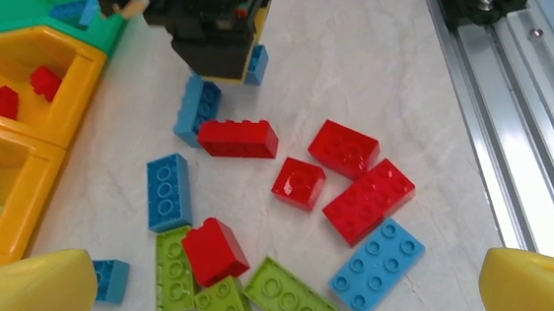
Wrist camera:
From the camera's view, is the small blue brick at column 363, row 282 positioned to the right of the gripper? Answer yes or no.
Yes
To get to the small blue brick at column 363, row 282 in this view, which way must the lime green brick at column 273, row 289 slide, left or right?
Right
